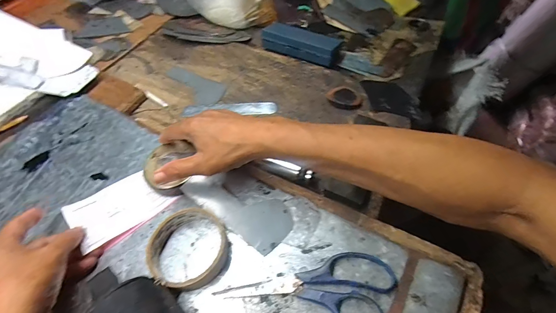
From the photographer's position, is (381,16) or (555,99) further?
(555,99)

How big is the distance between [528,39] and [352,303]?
1.772m

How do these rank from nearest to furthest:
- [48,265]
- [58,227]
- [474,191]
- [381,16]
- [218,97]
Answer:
[474,191] < [48,265] < [58,227] < [218,97] < [381,16]

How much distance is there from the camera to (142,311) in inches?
9.29

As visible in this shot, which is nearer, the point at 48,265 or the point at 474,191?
the point at 474,191

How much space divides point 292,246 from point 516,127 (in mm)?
1694

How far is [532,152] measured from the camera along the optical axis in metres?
1.194

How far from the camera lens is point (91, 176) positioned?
39.6 centimetres

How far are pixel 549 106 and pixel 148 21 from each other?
171.5 centimetres

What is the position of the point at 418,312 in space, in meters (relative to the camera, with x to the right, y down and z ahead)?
(0.131, 0.146, 0.266)

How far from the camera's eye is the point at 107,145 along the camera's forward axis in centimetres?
42.5

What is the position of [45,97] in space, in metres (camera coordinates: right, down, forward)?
(-0.395, -0.100, 0.485)

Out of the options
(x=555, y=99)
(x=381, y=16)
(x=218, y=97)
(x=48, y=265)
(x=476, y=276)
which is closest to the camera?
(x=48, y=265)

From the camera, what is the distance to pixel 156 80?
0.542 meters

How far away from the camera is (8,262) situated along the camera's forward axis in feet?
0.810

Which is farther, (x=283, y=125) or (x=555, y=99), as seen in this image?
(x=555, y=99)

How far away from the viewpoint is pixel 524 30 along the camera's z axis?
1.432 m

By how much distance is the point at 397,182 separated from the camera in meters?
0.254

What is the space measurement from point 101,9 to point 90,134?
422 millimetres

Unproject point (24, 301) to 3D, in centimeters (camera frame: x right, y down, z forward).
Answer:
(-20.3, 11.6, 22.8)

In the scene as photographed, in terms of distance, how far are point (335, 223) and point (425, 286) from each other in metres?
0.104

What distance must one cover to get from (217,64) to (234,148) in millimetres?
329

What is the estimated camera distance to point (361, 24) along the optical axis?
649 millimetres
